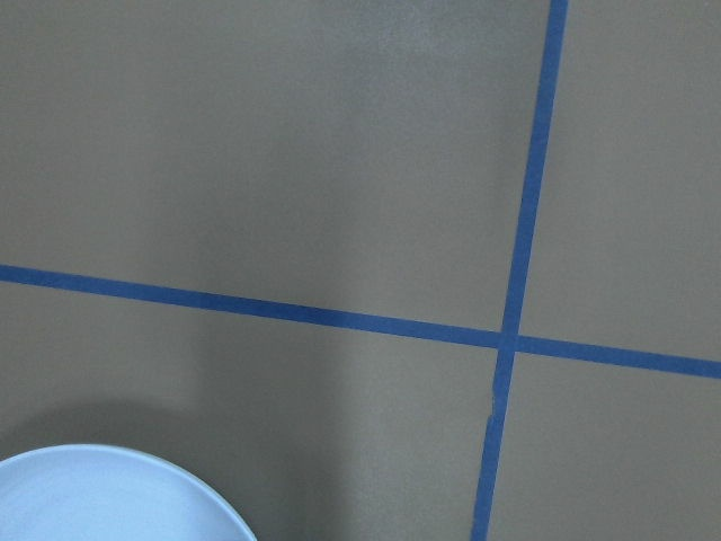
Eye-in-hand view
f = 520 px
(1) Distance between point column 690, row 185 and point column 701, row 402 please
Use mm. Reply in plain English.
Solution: The segment joining point column 690, row 185 and point column 701, row 402 has a length of 127 mm.
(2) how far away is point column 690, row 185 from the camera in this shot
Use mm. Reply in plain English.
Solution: The distance from the camera to point column 690, row 185 comes out to 298 mm.
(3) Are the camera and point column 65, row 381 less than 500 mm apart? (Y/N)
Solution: Y
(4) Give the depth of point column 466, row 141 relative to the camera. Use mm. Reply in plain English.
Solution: The estimated depth of point column 466, row 141 from the camera is 302 mm.
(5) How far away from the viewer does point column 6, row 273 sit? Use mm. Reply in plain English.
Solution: The range from the camera to point column 6, row 273 is 315 mm.
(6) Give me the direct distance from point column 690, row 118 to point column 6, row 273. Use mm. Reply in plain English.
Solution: Measured in 3D, the distance from point column 690, row 118 to point column 6, row 273 is 413 mm.
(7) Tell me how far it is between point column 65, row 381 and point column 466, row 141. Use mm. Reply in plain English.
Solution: The 3D distance between point column 65, row 381 and point column 466, row 141 comes to 281 mm.
